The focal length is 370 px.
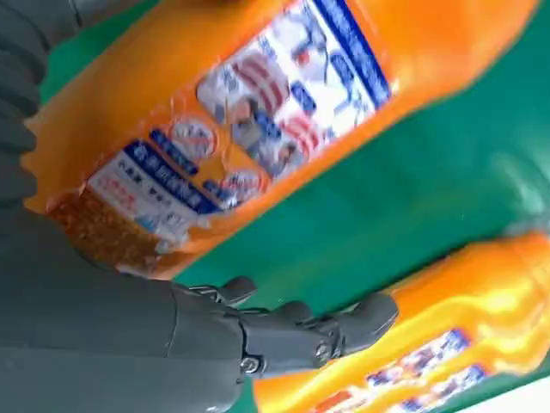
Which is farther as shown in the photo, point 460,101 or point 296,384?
point 296,384

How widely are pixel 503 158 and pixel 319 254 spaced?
0.436ft

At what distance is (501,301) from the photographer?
0.253 metres

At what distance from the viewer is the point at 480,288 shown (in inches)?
10.17

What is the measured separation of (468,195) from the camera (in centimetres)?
24.4

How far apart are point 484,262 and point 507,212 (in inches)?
1.64

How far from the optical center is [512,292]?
0.251m

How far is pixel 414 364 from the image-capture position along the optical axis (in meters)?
0.291

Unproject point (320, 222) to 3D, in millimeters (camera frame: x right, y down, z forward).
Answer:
(29, 10, 233)

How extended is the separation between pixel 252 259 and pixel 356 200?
78mm

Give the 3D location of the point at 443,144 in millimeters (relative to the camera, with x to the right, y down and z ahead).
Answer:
(97, -36, 210)

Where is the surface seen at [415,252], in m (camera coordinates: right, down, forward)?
(0.106, 0.035, 0.275)

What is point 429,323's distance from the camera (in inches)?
10.69

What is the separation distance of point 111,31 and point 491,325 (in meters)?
0.293

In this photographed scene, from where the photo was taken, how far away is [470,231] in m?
0.272

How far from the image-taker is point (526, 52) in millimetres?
180

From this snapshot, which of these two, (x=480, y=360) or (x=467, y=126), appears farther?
(x=480, y=360)

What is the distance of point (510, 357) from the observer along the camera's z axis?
0.301 metres

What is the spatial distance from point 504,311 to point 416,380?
0.101 metres

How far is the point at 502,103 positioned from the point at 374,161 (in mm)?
76

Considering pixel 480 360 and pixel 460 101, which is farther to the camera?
pixel 480 360
